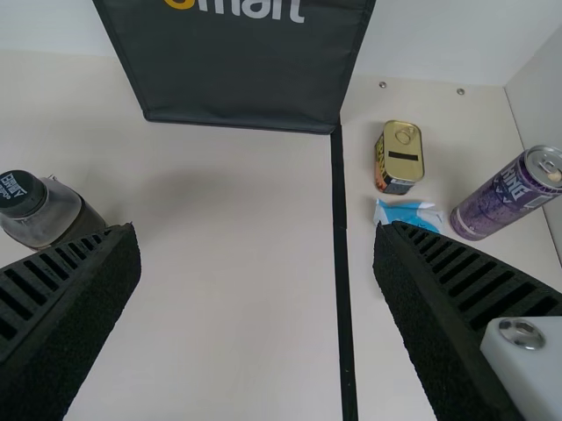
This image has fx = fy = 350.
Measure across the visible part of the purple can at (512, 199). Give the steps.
Actual size: about 5.4 cm
Edges: (498, 174), (522, 215)
Size in pixels = sqrt((522 - 498)^2 + (215 - 174)^2) = 48 px
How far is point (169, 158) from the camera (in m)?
0.500
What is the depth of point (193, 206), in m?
0.470
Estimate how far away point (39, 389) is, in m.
0.065
